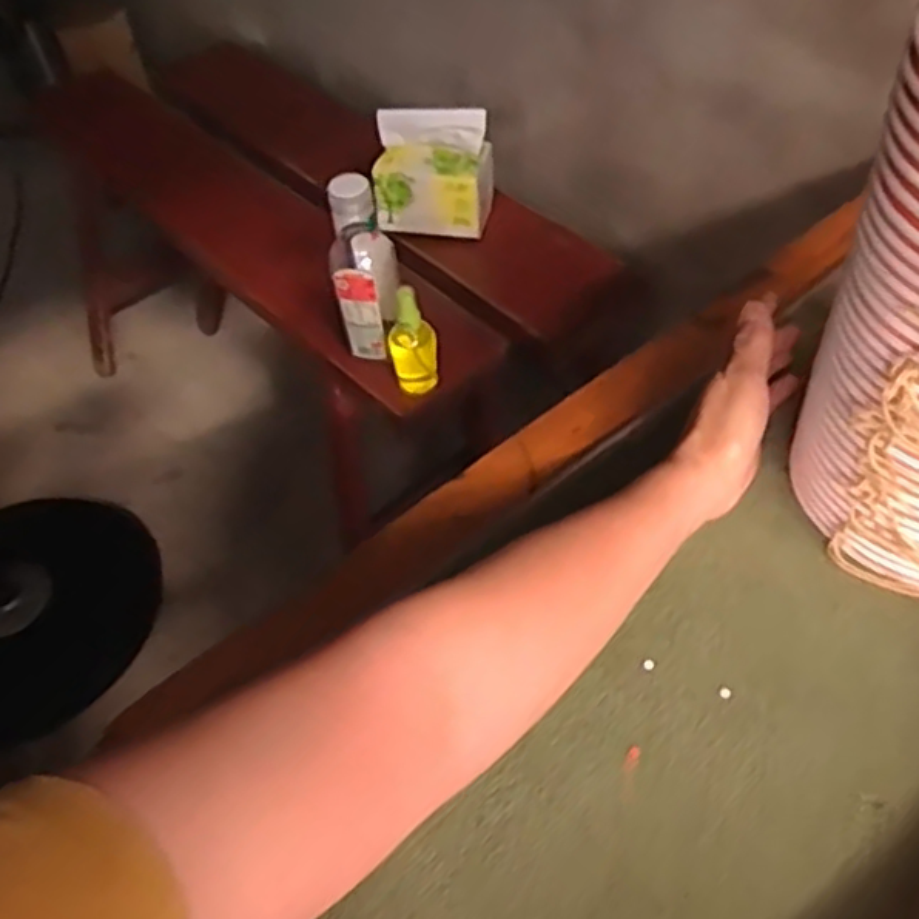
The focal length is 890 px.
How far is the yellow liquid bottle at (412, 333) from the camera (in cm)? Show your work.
Opposite edges: (406, 284), (417, 396)
True size ~ 11.4 cm
Size in the image = sqrt((417 - 406)**2 + (396 - 284)**2) = 113 px
Distance from the camera = focal length * true size / size in the image = 890 * 11.4 / 113 = 89.8 cm
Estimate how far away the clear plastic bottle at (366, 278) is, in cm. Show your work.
Opposite edges: (355, 172), (372, 360)
True size ~ 19.4 cm
Size in the image = sqrt((372 - 355)**2 + (360 - 172)**2) = 189 px
Distance from the camera = focal length * true size / size in the image = 890 * 19.4 / 189 = 91.4 cm
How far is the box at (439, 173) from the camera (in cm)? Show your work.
Opposite edges: (432, 108), (432, 236)
True size ~ 15.4 cm
Size in the image = 236 - 108 = 128 px
Distance from the camera = focal length * true size / size in the image = 890 * 15.4 / 128 = 107.1 cm
